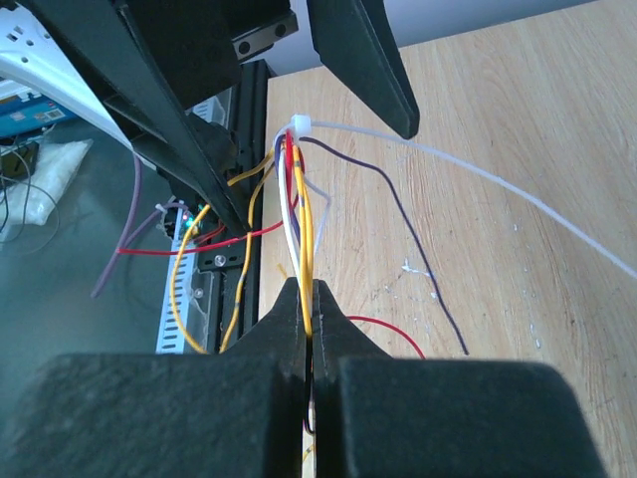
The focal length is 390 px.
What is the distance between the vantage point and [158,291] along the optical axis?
1.734 feet

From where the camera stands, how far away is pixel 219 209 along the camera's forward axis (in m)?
0.135

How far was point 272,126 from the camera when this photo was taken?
625 mm

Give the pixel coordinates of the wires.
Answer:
[303, 215]

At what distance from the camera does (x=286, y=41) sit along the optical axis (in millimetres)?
688

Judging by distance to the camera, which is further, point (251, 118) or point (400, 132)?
point (251, 118)

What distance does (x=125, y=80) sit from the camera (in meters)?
0.122

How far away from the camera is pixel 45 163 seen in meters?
0.684

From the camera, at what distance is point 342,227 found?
504 mm

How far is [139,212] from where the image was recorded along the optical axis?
608 mm

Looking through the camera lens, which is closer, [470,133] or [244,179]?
[470,133]

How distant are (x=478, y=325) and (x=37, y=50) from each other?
1.703 ft

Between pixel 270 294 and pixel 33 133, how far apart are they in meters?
0.663

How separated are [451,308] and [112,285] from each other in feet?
1.504

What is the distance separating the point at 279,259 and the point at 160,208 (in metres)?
0.214

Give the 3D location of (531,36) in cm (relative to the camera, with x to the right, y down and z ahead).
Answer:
(31.5, -30.5, 57.6)

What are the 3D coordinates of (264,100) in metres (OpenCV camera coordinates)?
(-0.096, -0.240, 0.663)

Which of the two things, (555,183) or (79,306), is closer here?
(555,183)
